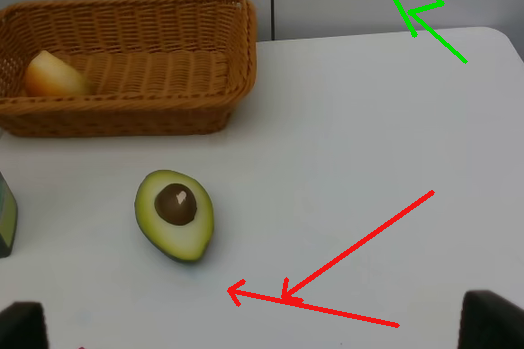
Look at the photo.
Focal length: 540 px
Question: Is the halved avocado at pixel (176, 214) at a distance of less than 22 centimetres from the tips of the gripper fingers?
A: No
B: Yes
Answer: A

